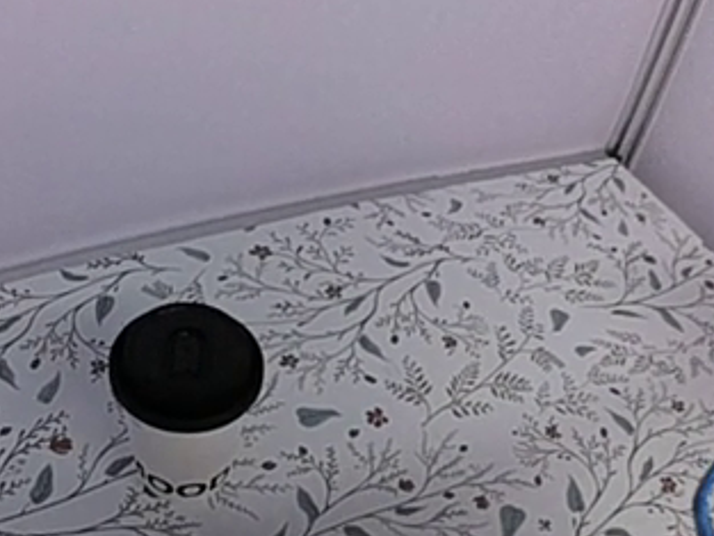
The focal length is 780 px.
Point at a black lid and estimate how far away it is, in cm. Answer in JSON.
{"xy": [185, 366], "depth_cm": 42.9}
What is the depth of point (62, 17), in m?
0.503
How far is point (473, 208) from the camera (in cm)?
76.8
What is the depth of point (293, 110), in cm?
67.0
